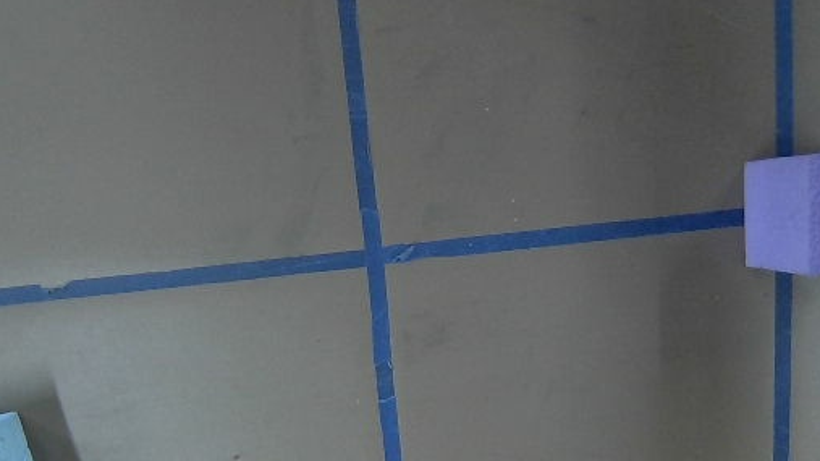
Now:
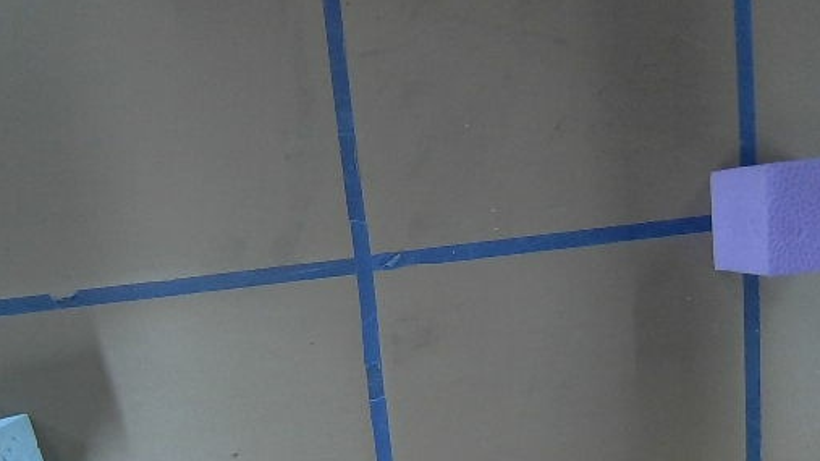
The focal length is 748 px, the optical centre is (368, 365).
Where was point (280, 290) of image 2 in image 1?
[285, 283]
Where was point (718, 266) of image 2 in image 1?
[750, 263]
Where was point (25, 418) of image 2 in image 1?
[14, 416]
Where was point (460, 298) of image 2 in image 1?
[476, 294]
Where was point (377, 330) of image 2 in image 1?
[388, 327]
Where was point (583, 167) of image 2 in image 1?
[609, 156]
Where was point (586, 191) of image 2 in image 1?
[612, 182]
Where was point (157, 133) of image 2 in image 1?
[156, 114]
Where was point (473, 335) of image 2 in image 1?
[489, 333]
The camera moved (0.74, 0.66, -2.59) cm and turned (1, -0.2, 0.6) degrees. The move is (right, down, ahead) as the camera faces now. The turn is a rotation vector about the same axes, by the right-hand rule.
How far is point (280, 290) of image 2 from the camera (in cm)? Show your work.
Same point in image 1: (285, 283)
Lens distortion: small
Without the rotation = (285, 283) rotated by (-1, 0.2, -0.6) degrees = (287, 297)
Disparity in x = 287 − 280 = 7 px, too small to triangulate
Depth ≈ 45.2 cm
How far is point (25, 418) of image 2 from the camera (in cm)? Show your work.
Same point in image 1: (14, 416)
Lens distortion: small
Without the rotation = (14, 416) rotated by (-1, 0.2, -0.6) degrees = (17, 433)
Disparity in y = 433 − 418 = 15 px
Pixels from centre = 433 − 365 = 68 px
Depth = (focal length × move down − pixels from centre × move ahead) ÷ disparity = (748 × 0.66 − 68 × (-2.59)) ÷ 15 = (493.68 − (-176.12)) ÷ 15 = 669.8 ÷ 15 = 44.7 cm
